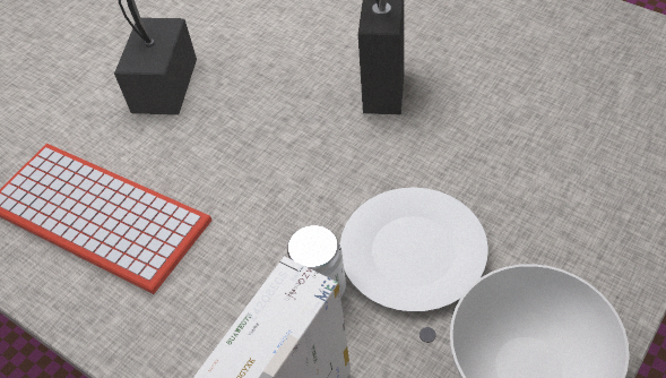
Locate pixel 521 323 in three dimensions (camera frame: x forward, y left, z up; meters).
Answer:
(0.870, -0.227, -0.161)

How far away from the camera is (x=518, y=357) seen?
850 millimetres

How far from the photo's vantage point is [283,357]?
0.654 meters

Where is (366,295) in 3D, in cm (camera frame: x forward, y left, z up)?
(90.4, -4.2, -13.2)

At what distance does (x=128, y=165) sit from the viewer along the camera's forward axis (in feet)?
3.559

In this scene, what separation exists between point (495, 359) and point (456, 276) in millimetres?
116

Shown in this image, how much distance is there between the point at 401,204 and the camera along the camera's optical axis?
99.0 centimetres

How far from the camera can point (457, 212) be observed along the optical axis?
3.192 feet

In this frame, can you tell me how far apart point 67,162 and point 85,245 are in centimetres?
15.4

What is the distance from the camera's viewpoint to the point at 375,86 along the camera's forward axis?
3.487 ft

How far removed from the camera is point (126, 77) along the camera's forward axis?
108.6cm

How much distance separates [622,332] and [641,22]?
625 mm

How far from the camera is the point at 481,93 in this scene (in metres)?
1.121

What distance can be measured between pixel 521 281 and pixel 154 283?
458 mm

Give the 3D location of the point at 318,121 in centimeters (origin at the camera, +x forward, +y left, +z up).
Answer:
(111.0, 2.2, 10.2)

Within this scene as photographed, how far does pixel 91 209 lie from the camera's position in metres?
1.018
